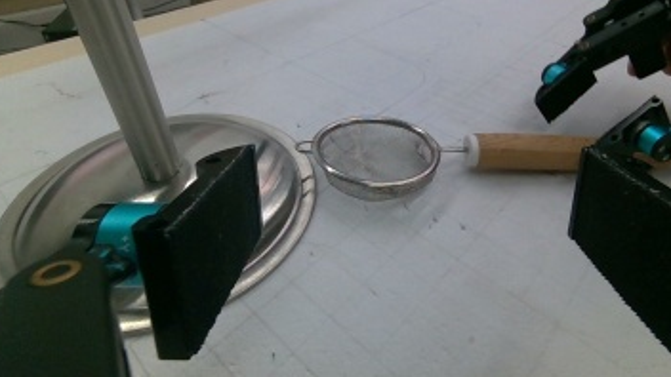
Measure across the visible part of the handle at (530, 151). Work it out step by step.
Physical size ≈ 2.0 cm
Opposite edges: (530, 136), (530, 170)
Size in pixels = 170 − 136 = 34 px
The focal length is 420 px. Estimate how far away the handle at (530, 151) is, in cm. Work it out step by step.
Depth = focal length × physical size / size in pixels = 420 × 2.0 / 34 = 24.7 cm
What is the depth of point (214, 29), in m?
0.38
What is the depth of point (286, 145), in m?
0.25
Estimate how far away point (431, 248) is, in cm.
19.7
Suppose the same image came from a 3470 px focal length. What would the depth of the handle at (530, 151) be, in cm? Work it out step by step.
Depth = focal length × physical size / size in pixels = 3470 × 2.0 / 34 = 204.1 cm
